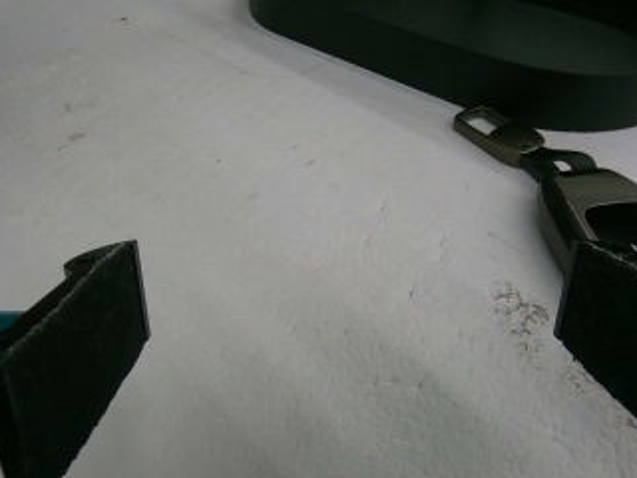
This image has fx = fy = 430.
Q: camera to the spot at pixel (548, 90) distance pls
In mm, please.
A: 197 millimetres
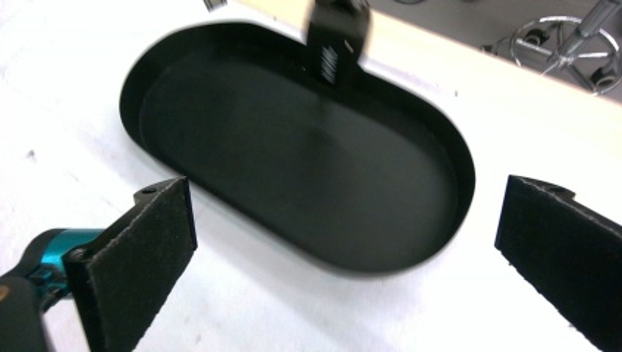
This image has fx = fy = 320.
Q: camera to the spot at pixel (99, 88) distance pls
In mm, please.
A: 304 millimetres
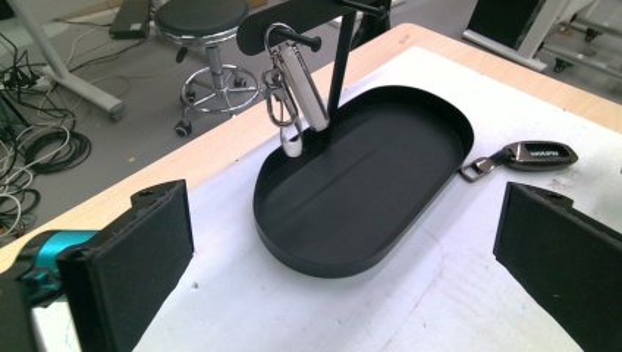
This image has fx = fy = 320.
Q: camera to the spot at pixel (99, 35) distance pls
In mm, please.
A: 1754 millimetres
